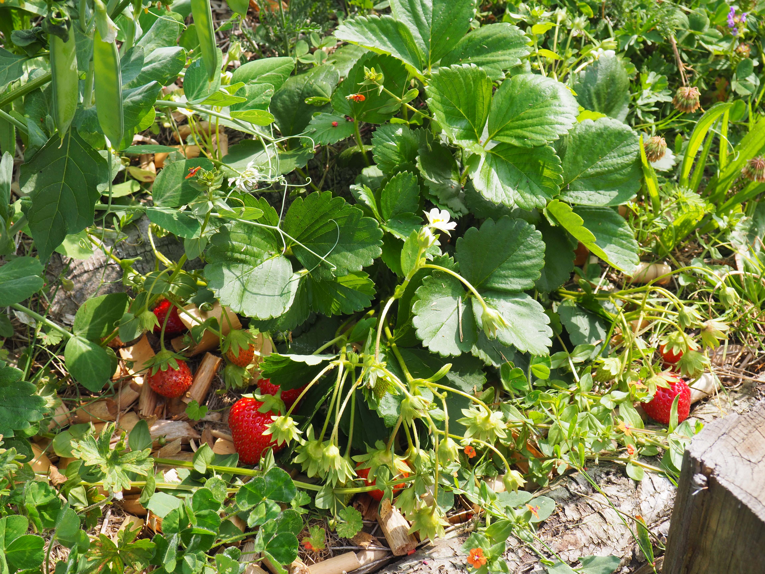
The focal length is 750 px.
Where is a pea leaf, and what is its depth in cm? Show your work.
Pixel: (60, 190)
Opposite edges: (40, 259), (76, 131)
Span in the image = sqrt((76 - 40)^2 + (259 - 131)^2) = 133 px
Actual span: about 7.2 cm
Depth = focal length * actual span / span in the image = 750 * 7.2 / 133 = 40.6 cm
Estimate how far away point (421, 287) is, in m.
0.490
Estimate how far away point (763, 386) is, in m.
0.585
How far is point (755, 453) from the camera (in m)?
0.385
